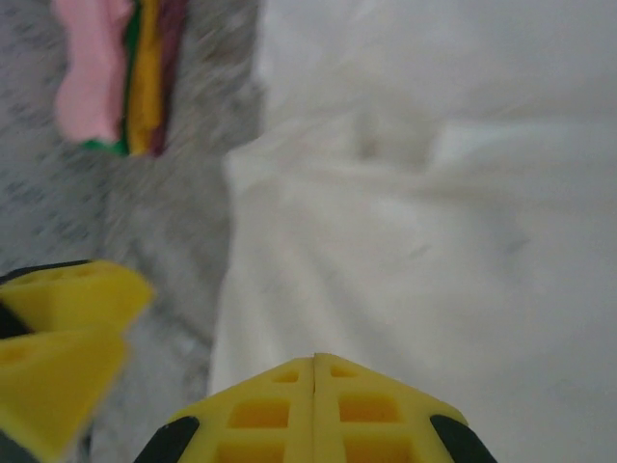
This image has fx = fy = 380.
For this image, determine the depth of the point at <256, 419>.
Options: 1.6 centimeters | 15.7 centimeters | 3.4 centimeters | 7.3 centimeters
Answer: 7.3 centimeters
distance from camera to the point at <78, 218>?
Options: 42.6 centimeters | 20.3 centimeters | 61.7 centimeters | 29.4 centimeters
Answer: 61.7 centimeters
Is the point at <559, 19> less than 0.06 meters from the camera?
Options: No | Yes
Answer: No
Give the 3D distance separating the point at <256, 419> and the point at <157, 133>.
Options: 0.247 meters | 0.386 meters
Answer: 0.386 meters
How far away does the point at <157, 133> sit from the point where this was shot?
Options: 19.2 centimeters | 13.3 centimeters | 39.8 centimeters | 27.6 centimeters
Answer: 39.8 centimeters
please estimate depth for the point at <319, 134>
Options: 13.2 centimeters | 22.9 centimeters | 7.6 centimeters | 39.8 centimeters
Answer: 22.9 centimeters
